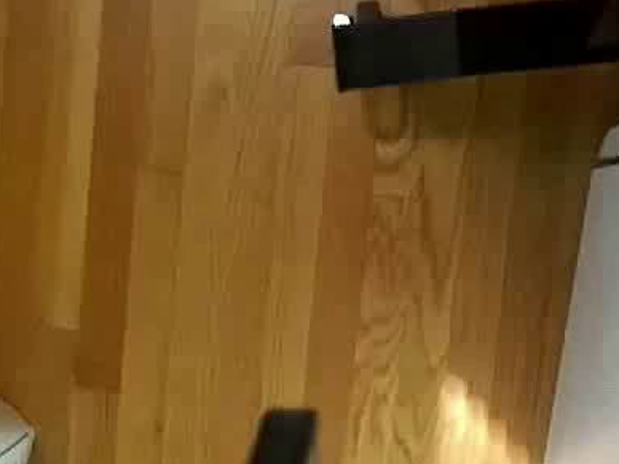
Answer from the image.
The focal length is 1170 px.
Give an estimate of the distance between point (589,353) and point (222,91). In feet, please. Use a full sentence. As the crow flies, point (589,353) to point (222,91) is 1.9 feet.
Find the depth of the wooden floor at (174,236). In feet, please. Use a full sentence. The wooden floor at (174,236) lies at roughly 4.5 feet from the camera.
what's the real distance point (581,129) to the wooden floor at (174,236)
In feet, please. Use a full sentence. The direct distance between point (581,129) and the wooden floor at (174,236) works out to 1.6 feet.
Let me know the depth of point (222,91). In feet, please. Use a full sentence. Along the camera's viewing axis, point (222,91) is 4.5 feet out.
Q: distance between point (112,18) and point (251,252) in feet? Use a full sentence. Point (251,252) lies at a distance from point (112,18) of about 1.0 feet.
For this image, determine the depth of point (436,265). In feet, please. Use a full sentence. The range from the camera to point (436,265) is 4.4 feet.
